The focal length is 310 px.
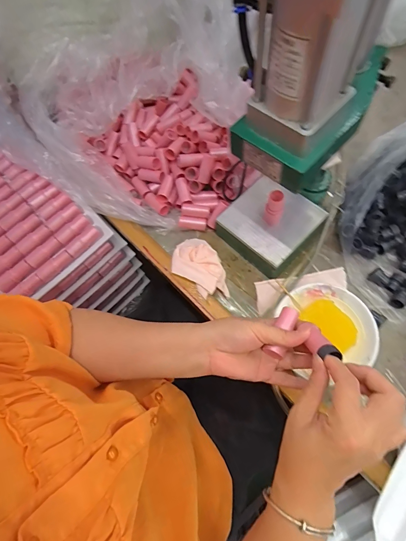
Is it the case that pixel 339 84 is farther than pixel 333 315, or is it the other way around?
pixel 333 315

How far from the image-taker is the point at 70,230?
0.50 meters

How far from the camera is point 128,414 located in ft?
0.95

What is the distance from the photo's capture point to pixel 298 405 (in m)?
0.28

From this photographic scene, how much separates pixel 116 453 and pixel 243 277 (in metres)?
0.30

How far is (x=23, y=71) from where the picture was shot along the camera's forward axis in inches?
20.32

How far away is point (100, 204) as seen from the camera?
1.676ft

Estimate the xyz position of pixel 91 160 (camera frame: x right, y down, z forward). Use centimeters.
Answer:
(-19.5, -19.3, 53.8)

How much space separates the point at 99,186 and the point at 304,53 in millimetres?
391

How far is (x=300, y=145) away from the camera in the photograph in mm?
285

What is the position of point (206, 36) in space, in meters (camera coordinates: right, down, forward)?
(0.005, -0.415, 0.545)

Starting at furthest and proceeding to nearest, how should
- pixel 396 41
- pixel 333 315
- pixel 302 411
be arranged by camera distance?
pixel 396 41 → pixel 333 315 → pixel 302 411

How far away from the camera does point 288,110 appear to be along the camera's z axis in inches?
10.67

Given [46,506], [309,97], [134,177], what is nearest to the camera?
[46,506]

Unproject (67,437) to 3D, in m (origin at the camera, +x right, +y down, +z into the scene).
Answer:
(-0.098, 0.121, 0.223)

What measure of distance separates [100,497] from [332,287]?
367mm

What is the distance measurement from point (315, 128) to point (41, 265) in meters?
0.43

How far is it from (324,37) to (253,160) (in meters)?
0.13

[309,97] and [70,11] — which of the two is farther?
[70,11]

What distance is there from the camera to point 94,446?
0.24 meters

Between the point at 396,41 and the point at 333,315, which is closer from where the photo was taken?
the point at 333,315

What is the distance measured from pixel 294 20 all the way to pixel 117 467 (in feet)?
1.16

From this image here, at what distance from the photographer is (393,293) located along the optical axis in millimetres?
445
